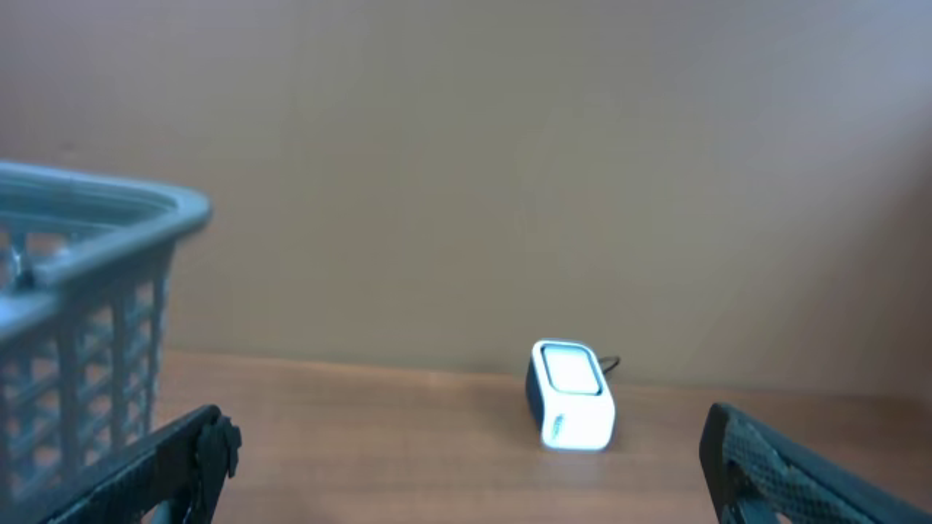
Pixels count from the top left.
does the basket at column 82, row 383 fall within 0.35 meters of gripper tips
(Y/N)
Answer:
Y
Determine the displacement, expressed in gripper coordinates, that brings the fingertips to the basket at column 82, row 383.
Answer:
left 0.178 meters / down 0.074 meters / forward 0.099 meters
